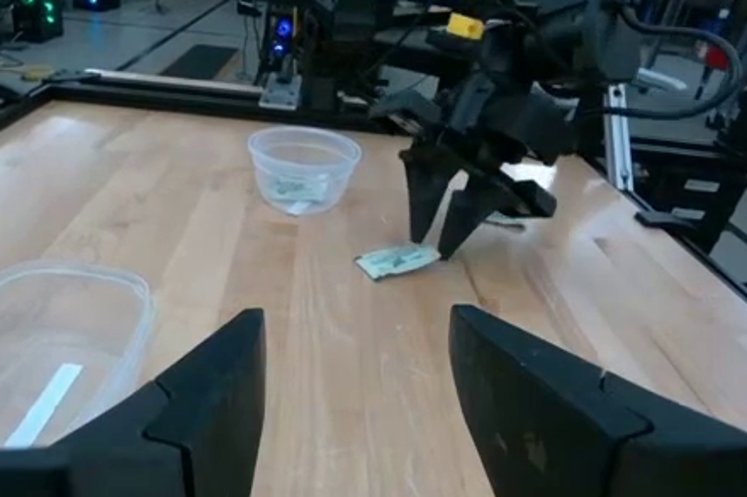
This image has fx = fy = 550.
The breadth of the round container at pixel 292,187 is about 9.0cm.
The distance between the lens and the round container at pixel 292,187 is 50.4cm.
